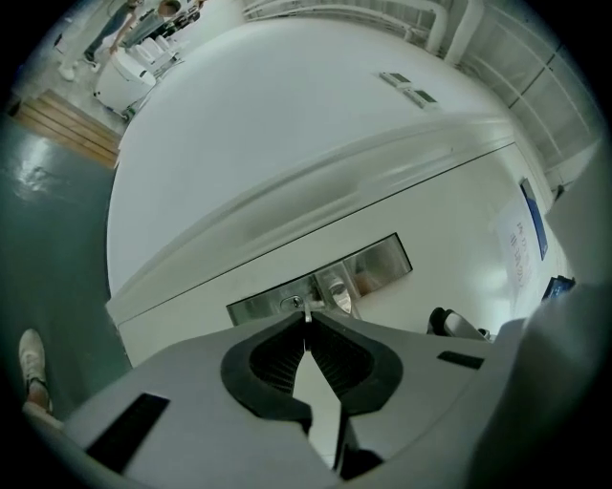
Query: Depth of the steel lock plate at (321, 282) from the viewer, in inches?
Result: 9 in
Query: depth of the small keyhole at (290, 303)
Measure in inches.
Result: 9 in
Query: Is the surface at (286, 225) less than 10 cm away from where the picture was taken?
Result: no
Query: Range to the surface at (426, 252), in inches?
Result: 8 in
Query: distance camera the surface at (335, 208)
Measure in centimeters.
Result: 23 cm
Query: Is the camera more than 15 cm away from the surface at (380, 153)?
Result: yes
